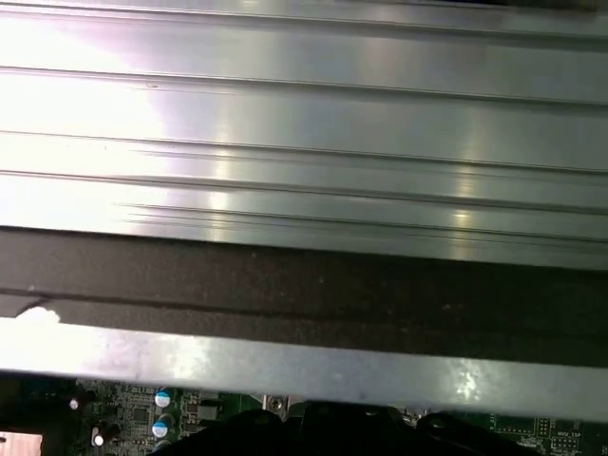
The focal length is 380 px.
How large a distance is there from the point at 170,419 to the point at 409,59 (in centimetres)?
24.0

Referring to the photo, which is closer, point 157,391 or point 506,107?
point 157,391

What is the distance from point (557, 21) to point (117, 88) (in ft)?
0.865

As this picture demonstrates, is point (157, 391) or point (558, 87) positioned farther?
point (558, 87)

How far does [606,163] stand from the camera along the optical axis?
21.8 centimetres

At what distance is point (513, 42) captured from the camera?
21.9 cm

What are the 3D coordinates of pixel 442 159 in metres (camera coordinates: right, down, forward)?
(0.083, -0.045, 0.222)

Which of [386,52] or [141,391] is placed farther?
[386,52]

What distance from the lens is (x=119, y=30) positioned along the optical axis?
225 millimetres

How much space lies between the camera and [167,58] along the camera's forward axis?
0.224 metres

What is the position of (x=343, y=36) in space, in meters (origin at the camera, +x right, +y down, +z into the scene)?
(0.024, -0.118, 0.222)

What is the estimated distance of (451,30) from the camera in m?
0.220

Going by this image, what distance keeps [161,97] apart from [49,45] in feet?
0.249

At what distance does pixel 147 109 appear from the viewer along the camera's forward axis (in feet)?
0.744

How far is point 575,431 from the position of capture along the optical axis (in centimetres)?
18.9

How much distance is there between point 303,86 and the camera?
22.2 cm

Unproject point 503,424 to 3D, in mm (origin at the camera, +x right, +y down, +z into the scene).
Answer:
(103, 97, 191)

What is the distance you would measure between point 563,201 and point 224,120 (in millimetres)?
207

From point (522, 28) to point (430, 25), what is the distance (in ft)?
0.174

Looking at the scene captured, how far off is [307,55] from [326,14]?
0.027m

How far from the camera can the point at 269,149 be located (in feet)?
0.748
